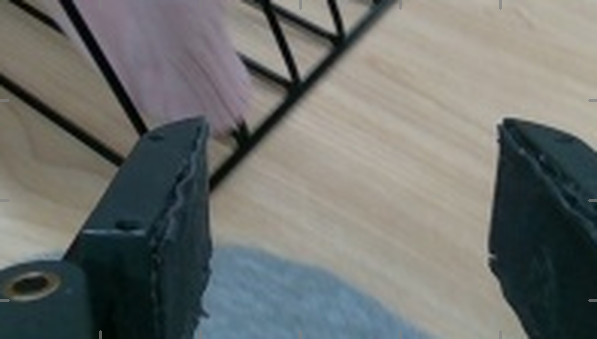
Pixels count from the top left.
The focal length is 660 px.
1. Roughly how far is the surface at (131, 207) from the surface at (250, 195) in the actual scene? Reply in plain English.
The distance is about 146 millimeters.
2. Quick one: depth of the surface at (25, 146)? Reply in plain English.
Looks like 229 millimeters.
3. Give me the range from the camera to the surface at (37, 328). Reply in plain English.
The surface at (37, 328) sits about 62 millimeters away.
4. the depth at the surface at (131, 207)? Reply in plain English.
Somewhere near 76 millimeters.
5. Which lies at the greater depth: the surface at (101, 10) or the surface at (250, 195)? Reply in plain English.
That's the surface at (250, 195).
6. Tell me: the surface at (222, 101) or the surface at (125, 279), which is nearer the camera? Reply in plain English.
I'd say the surface at (125, 279).
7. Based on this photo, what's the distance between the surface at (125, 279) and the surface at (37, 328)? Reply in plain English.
Somewhere around 11 millimeters.
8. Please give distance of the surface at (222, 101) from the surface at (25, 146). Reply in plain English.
Around 75 millimeters.
